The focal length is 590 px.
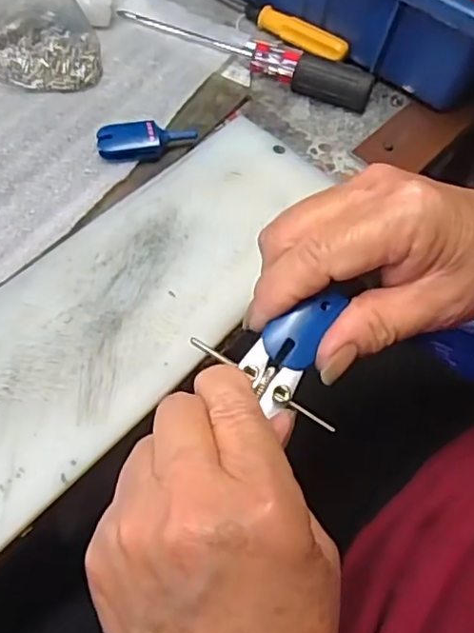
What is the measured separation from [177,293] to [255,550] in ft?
0.503

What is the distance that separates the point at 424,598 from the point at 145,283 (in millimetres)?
183

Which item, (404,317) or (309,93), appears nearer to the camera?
(404,317)

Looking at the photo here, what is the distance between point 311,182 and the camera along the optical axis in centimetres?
34.3

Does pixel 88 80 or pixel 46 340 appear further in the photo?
pixel 88 80

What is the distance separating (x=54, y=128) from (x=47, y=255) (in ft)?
0.316

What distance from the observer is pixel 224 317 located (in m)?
0.285

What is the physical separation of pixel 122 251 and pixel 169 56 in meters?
0.164

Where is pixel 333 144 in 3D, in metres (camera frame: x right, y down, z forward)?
(0.059, -0.108, 0.369)

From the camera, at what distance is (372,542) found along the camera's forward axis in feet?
1.046

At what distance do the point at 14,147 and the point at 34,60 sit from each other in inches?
2.73

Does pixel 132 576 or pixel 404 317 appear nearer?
pixel 132 576

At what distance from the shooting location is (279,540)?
157 millimetres

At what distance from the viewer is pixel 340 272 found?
205 millimetres

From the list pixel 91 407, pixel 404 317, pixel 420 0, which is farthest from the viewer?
pixel 420 0

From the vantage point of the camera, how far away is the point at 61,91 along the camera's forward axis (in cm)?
35.2

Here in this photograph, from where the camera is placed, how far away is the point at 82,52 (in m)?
0.356

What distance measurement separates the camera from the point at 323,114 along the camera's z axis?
383 millimetres

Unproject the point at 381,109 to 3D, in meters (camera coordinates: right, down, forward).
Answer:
(0.095, -0.137, 0.395)

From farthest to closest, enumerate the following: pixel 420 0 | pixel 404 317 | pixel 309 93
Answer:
pixel 309 93, pixel 420 0, pixel 404 317

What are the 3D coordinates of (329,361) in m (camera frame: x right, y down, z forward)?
(0.032, 0.016, 0.213)

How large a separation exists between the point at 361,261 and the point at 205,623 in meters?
0.120

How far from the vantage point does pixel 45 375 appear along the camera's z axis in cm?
25.4
